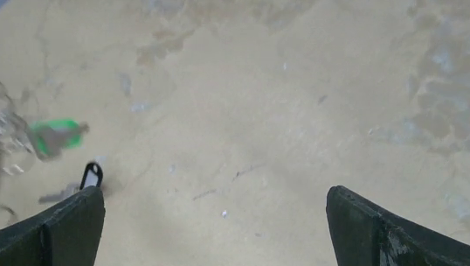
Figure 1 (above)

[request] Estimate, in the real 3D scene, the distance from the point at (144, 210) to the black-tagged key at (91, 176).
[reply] My estimate is 6.1cm.
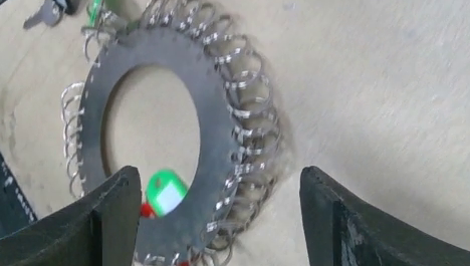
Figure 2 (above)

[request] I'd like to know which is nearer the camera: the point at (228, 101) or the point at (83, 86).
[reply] The point at (228, 101) is closest.
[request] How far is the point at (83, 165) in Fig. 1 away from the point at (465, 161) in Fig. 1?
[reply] I get 35.1cm.
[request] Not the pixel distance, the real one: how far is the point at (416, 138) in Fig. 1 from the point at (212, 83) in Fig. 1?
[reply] I'd say 19.7cm.
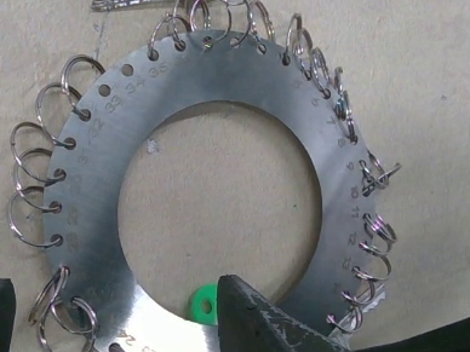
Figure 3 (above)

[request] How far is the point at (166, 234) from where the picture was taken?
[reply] Approximately 20.0cm.
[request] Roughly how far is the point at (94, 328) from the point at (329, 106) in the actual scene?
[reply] My estimate is 13.3cm.
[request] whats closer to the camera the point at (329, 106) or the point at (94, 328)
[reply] The point at (94, 328) is closer to the camera.
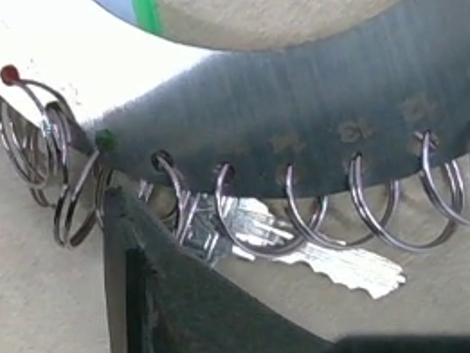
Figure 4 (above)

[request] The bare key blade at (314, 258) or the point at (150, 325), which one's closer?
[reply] That would be the point at (150, 325).
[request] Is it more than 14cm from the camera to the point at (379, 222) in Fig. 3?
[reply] yes
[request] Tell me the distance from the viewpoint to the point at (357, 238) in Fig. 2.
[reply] 8.8cm or so.
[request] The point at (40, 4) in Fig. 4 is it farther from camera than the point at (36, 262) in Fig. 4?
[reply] no
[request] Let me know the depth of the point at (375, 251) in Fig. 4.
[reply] Around 15.9cm.
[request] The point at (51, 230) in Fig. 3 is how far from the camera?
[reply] 17.7cm or so.
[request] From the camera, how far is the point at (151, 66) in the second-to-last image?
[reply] Depth: 19.0cm.
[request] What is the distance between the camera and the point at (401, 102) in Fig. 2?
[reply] Depth: 17.1cm.
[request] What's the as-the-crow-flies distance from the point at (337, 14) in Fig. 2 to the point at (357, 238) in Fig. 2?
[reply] Straight line: 12.3cm.
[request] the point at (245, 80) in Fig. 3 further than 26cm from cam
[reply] no
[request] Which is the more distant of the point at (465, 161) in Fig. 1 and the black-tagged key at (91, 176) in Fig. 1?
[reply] The farther one is the black-tagged key at (91, 176) in Fig. 1.
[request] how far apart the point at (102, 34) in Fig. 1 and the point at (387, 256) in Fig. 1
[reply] They're about 45.1cm apart.
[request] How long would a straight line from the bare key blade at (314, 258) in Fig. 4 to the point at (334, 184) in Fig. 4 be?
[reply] I'd say 1.7cm.
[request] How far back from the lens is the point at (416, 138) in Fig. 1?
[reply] Close to 31.9cm.
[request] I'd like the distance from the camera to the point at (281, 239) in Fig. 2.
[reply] 20.4cm, roughly.
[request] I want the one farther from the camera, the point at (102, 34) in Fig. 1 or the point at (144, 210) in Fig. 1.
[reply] The point at (102, 34) in Fig. 1 lies farther out.
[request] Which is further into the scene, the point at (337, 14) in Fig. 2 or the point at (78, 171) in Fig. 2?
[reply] I think the point at (78, 171) in Fig. 2.
